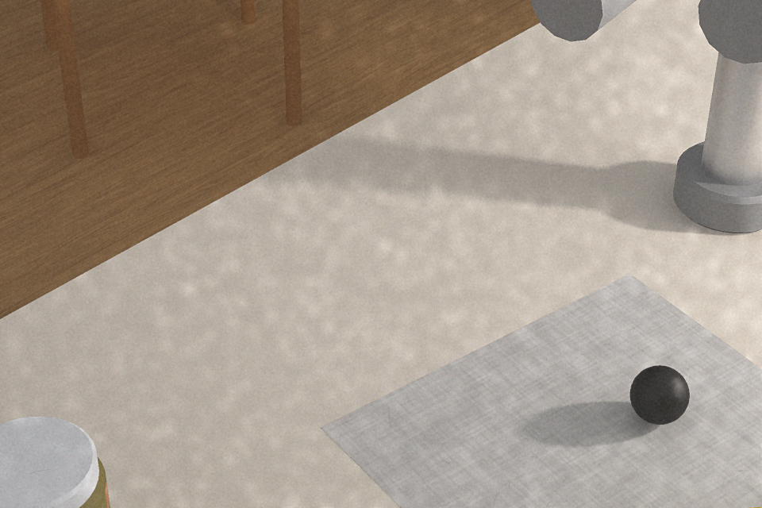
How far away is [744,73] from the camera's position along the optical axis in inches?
46.02

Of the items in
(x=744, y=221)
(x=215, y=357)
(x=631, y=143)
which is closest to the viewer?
(x=215, y=357)

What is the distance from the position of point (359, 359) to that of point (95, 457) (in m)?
0.305

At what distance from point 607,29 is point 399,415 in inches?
22.41

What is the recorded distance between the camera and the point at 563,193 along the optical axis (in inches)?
50.37

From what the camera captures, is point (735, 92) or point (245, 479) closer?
point (245, 479)

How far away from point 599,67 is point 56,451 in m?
0.751

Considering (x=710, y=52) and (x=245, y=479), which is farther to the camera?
(x=710, y=52)

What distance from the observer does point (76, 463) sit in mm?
841

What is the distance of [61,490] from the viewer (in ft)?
2.706

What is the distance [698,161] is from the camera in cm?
125.5

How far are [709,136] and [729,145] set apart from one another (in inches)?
0.82

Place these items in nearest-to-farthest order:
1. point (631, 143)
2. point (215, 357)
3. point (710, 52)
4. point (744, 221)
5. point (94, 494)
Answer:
1. point (94, 494)
2. point (215, 357)
3. point (744, 221)
4. point (631, 143)
5. point (710, 52)

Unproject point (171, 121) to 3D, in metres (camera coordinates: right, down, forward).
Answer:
(-0.375, -0.236, 2.802)

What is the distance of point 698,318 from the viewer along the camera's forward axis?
3.786 ft

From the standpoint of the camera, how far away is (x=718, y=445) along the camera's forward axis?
104.9 cm

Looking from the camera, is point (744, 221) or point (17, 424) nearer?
point (17, 424)

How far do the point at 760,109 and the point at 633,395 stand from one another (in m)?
0.271

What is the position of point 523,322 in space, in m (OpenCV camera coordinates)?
(0.104, 0.050, 1.149)

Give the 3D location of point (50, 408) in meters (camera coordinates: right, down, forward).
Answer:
(-0.226, 0.106, 1.074)

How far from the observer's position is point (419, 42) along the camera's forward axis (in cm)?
303.1

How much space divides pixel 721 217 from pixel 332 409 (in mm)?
362

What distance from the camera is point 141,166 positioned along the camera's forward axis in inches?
105.94
